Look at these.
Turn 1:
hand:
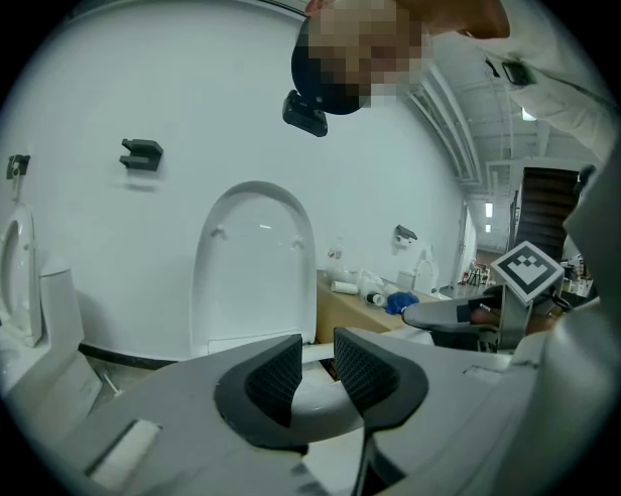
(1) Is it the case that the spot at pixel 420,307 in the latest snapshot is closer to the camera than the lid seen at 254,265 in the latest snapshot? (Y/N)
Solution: Y
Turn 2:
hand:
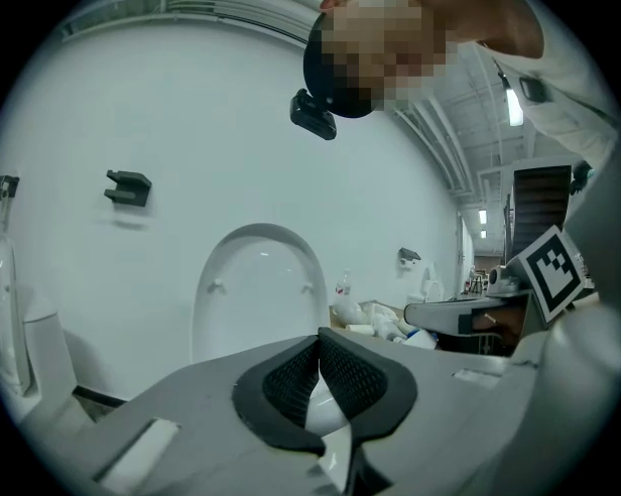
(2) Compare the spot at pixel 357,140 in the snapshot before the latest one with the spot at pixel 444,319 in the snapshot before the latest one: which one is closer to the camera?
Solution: the spot at pixel 444,319 in the snapshot before the latest one
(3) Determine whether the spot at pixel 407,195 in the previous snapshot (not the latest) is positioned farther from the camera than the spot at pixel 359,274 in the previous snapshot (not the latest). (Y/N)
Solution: Y
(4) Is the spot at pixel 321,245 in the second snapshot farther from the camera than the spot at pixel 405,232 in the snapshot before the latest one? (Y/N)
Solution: N
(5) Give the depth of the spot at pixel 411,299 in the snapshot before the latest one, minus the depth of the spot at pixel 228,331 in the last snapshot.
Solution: 14.3 centimetres
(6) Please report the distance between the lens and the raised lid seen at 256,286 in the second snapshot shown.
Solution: about 37.0 centimetres
